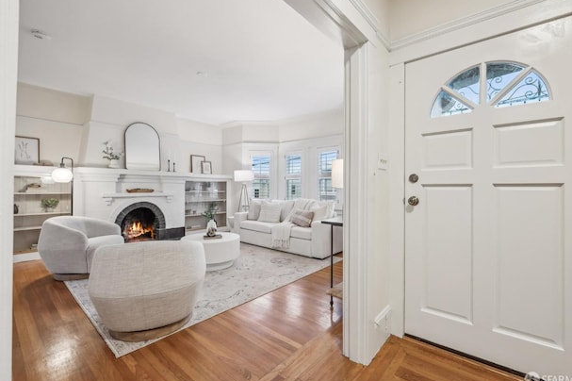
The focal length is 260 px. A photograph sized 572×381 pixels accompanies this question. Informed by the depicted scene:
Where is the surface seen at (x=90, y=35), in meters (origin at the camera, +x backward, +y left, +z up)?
(-2.73, 2.05, 1.63)

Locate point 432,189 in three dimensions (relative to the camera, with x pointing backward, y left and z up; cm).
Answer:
(-177, -99, 1)

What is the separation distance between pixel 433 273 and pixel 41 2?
12.5ft

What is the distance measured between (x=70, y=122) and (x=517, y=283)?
606 centimetres

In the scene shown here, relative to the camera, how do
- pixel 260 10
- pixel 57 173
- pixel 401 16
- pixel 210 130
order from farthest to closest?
pixel 210 130
pixel 57 173
pixel 260 10
pixel 401 16

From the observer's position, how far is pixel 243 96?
4538 mm

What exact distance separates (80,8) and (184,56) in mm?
1035

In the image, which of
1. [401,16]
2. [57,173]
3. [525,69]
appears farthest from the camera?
[57,173]

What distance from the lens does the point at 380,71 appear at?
1769 millimetres

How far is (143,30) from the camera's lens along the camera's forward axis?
2.65m

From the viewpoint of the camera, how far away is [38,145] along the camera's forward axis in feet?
13.5

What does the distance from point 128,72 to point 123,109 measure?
1439mm

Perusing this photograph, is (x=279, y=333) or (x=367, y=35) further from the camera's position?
(x=279, y=333)

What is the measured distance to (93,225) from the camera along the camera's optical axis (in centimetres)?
353

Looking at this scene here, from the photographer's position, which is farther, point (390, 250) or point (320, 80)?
point (320, 80)

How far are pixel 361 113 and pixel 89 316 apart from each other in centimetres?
269

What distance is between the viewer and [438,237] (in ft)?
5.71

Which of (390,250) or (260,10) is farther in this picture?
(260,10)

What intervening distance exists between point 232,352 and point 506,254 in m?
1.80

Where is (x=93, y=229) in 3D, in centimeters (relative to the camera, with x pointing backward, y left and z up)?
(-352, 258, -52)

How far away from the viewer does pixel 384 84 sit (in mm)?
1827

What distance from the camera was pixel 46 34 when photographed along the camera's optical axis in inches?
107

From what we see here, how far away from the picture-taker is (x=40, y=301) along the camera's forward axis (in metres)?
2.50
